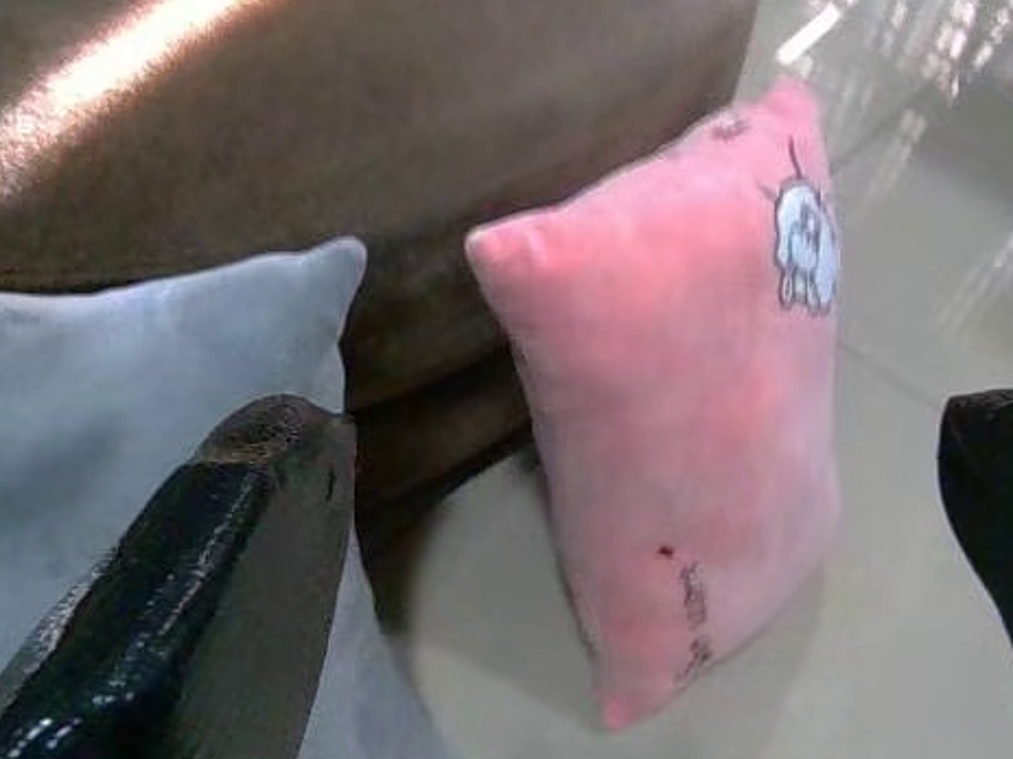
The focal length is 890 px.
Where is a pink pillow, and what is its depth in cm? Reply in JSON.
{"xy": [692, 414], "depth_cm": 50.1}
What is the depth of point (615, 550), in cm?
55.5
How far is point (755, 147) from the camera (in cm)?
50.5
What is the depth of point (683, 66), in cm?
54.1
